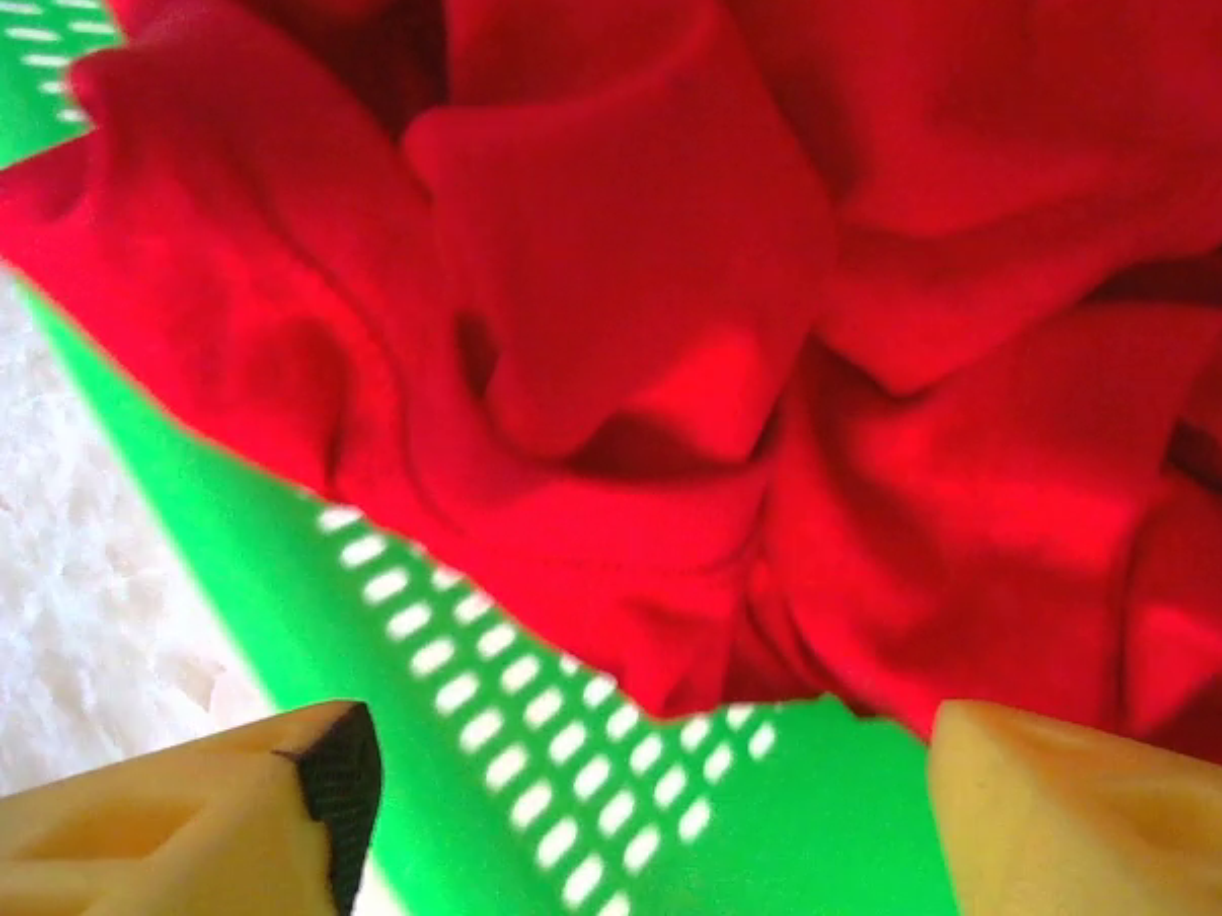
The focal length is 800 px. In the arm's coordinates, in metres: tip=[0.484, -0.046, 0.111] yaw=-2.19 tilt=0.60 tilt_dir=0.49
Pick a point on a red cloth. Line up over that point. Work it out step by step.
Red cloth: pixel (807, 313)
Where the gripper would land: (788, 612)
Offset right in the picture ≈ 0.009 m
Offset up in the picture ≈ 0.049 m
Picture right, in the arm's axes = (cos(yaw), sin(yaw)) = (cos(-2.19), sin(-2.19)) = (-0.580, -0.814)
Picture up, in the arm's axes = (-sin(yaw), cos(yaw)) = (0.814, -0.580)
Move = offset right × picture right + offset up × picture up = 0.009 × (-0.580, -0.814) + 0.049 × (0.814, -0.580) = (0.035, -0.036) m
Goal = tip + move = (0.484, -0.046) + (0.035, -0.036) = (0.519, -0.082) m
Distance to move = √(0.035² + (-0.036)²) = 0.050 m
Lined up to begin with (within 0.02 m)? 0.050 ≥ 0.02, so no
